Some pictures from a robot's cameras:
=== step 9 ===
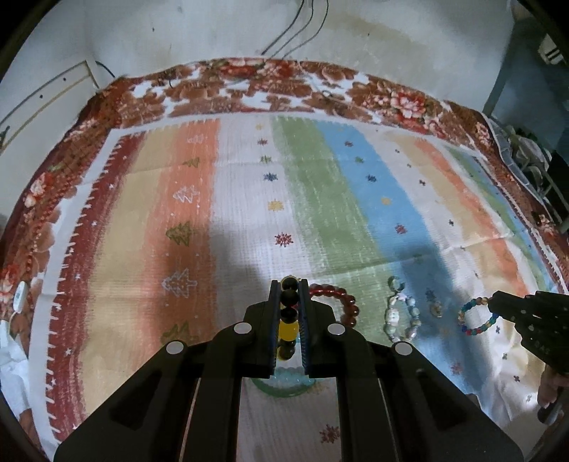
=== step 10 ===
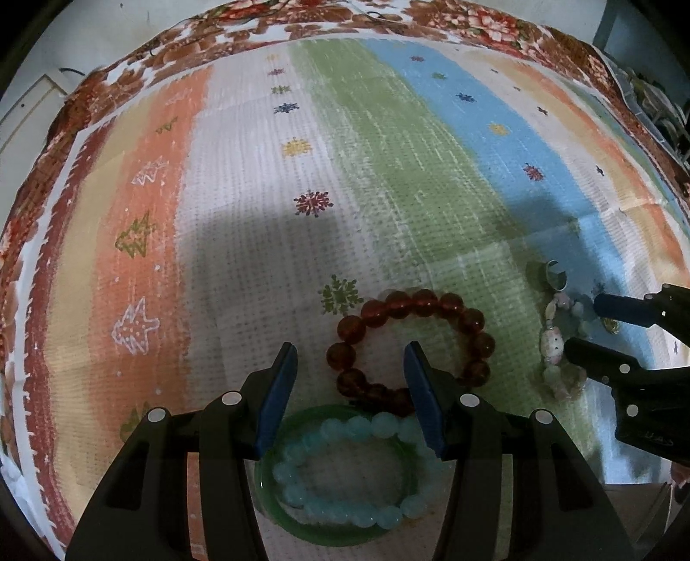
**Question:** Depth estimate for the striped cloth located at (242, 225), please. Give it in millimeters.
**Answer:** It's about 147 mm away.

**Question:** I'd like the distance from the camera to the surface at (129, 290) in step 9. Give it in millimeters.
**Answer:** Looks like 204 mm.

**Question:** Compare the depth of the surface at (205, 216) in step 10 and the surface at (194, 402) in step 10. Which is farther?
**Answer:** The surface at (205, 216) in step 10 is deeper.

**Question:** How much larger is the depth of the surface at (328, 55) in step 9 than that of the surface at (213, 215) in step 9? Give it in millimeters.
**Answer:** Depth difference is 387 mm.

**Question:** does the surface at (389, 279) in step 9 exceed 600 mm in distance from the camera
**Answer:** no

